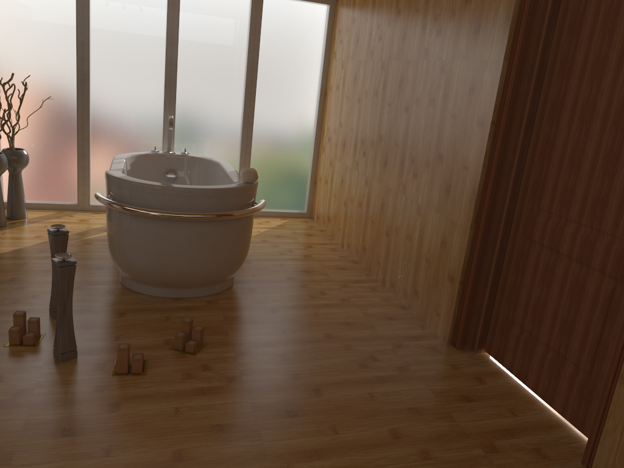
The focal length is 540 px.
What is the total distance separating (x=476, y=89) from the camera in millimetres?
2746

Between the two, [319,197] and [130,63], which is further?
[319,197]

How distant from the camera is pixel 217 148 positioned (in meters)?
4.89

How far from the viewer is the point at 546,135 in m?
2.48

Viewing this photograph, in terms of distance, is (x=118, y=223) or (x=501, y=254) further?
(x=118, y=223)

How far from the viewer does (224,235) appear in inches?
119

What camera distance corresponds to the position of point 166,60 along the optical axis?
14.8 feet

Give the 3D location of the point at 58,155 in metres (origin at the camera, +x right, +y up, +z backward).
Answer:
(-2.12, 0.66, -4.53)

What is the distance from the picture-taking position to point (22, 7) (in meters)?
4.15

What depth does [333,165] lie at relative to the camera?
474 cm

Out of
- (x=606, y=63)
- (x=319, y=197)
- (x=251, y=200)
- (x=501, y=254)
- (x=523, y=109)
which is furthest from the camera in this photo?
(x=319, y=197)

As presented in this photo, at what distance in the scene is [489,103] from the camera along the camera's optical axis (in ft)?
8.69

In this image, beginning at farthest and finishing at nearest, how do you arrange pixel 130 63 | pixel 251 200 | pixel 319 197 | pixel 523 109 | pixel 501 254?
pixel 319 197, pixel 130 63, pixel 251 200, pixel 501 254, pixel 523 109

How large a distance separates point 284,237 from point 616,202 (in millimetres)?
2850

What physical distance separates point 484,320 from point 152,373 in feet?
5.52

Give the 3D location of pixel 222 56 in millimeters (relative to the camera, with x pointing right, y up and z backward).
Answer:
(-772, 1532, -4675)

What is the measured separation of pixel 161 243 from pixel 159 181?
163 centimetres

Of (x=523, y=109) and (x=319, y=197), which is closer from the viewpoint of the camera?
(x=523, y=109)

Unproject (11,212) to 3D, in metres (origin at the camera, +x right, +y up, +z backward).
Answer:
(-2.34, 0.17, -4.20)

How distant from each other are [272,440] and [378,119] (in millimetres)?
2516

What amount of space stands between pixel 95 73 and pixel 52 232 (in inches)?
90.5

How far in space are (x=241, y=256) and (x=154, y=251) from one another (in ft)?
1.72

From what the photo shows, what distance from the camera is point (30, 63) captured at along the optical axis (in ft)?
14.0
